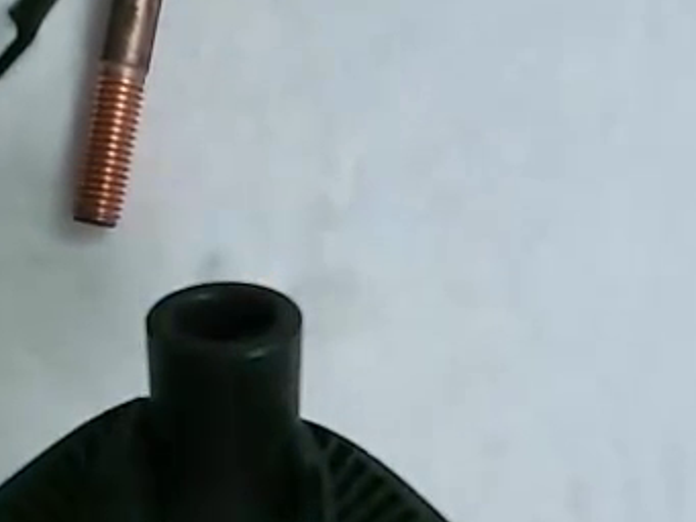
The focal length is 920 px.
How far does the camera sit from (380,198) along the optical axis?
0.610 feet

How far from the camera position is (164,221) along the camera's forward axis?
0.579 ft

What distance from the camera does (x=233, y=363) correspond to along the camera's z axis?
0.11 metres

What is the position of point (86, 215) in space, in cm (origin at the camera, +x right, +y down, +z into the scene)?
(-4.8, -0.9, 16.8)

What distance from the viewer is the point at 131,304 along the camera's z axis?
0.569 ft

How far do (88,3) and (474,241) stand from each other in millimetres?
90

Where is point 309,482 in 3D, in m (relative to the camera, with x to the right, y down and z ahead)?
(-0.005, 0.030, 0.123)

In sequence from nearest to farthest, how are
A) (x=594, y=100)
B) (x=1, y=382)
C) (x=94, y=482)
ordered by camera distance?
(x=94, y=482), (x=1, y=382), (x=594, y=100)

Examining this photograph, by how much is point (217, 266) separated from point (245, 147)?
0.02 meters

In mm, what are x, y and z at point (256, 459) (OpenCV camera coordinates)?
(-12, 26, 120)

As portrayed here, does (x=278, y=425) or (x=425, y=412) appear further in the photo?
(x=425, y=412)

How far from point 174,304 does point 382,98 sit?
83 mm

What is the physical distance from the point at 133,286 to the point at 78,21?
0.174 feet

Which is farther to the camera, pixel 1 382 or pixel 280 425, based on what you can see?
pixel 1 382

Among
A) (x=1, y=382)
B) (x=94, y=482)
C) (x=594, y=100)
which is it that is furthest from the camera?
(x=594, y=100)

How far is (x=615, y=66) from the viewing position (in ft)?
0.66

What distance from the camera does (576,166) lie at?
19.5 centimetres

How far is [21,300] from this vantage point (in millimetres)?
169

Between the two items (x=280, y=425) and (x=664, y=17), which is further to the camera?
(x=664, y=17)

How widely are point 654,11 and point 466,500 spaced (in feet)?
0.36

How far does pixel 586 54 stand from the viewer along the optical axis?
199 mm

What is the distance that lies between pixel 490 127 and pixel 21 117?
9.3 cm

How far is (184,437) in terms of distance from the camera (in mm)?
119
